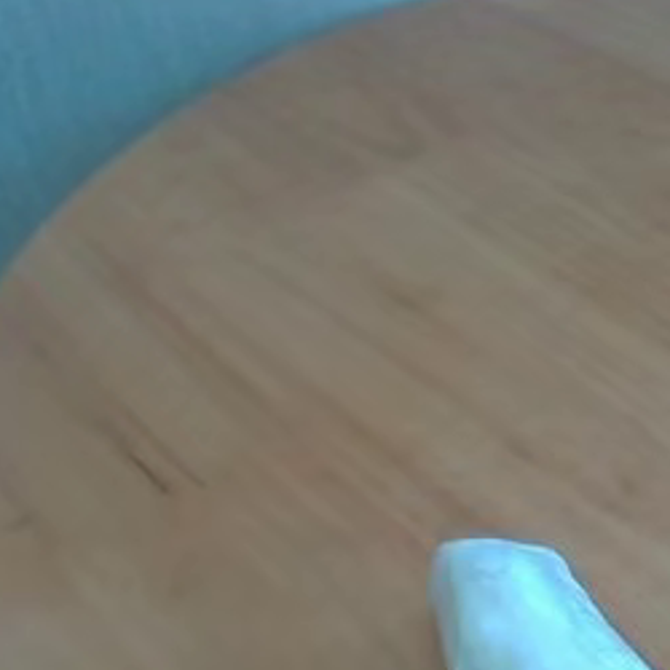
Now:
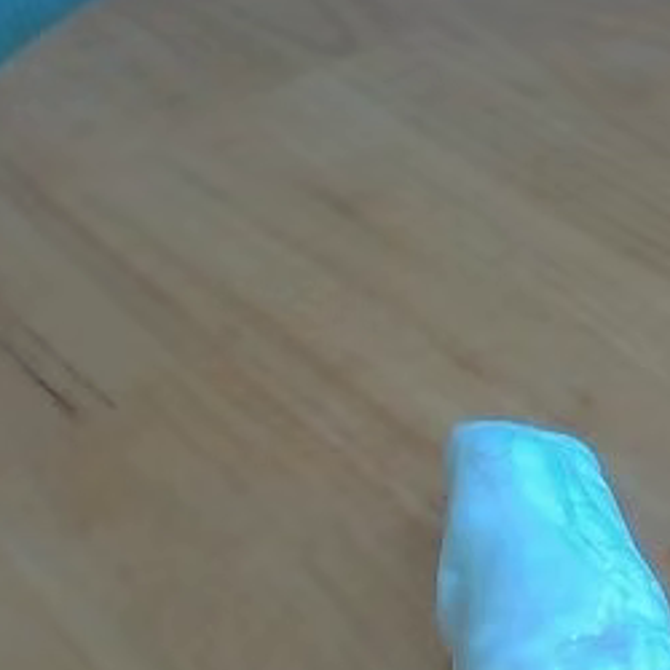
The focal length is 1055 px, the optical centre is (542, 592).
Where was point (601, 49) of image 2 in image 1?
[648, 155]
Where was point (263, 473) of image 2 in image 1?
[335, 548]
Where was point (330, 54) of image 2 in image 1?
[399, 159]
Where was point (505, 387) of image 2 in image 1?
[555, 472]
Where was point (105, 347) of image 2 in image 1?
[194, 430]
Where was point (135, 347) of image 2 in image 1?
[220, 430]
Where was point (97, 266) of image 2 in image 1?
[187, 355]
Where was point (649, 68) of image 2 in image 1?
out of view
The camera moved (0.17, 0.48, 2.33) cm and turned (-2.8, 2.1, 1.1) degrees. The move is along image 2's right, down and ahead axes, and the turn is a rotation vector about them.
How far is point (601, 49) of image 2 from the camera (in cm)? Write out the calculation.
Match in image 1: (648, 155)
Lens distortion: small
Corrected for the turn = (648, 155) rotated by (2.8, -2.1, -1.1) degrees = (602, 93)
Shift in y = 93 - 49 = 44 px
Pixels from centre = 93 - 592 = -499 px
Depth = (focal length * move down - pixels from centre * move ahead) / shift = (1055 * 0.48 - (-499) * 2.33) / 44 = (506.4 - (-1162.67)) / 44 = 1669.07 / 44 = 37.9 cm
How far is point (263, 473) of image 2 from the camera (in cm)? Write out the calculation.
Match in image 1: (335, 548)
Lens distortion: small
Corrected for the turn = (335, 548) rotated by (2.8, -2.1, -1.1) degrees = (292, 500)
Shift in x = 292 - 263 = 29 px
Pixels from centre = 292 - 542 = -250 px
Depth = (focal length * move right - pixels from centre * move ahead) / shift = (1055 * 0.17 - (-250) * 2.33) / 29 = (179.35 - (-582.5)) / 29 = 761.85 / 29 = 26.3 cm
